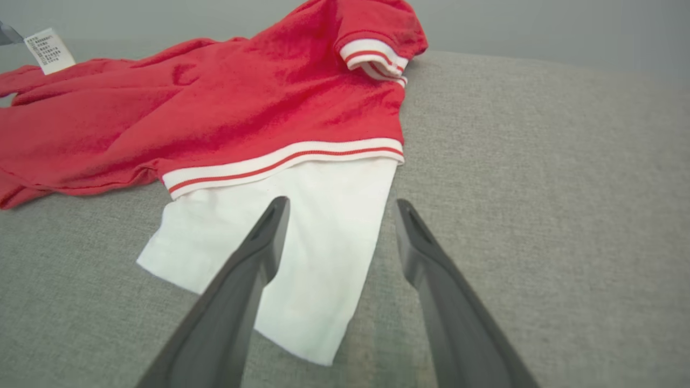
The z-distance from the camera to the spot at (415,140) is 18.9 cm.
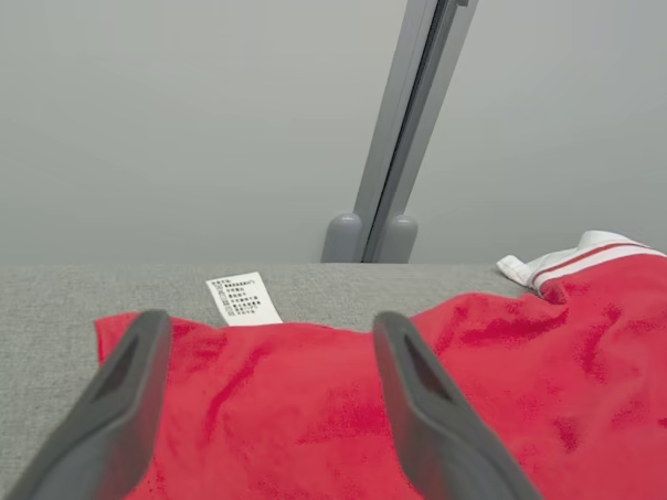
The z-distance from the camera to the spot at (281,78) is 52.3 cm.
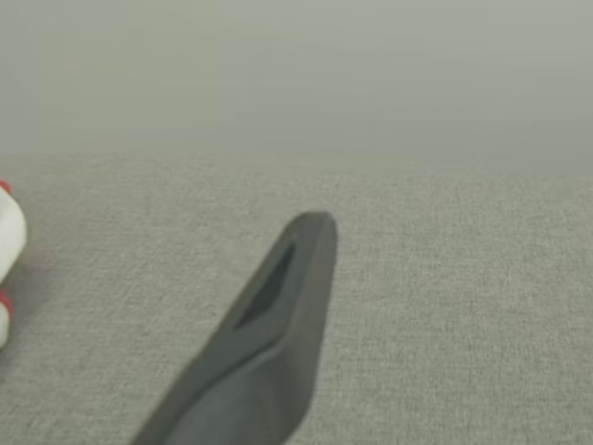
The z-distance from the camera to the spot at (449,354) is 27.2 cm.
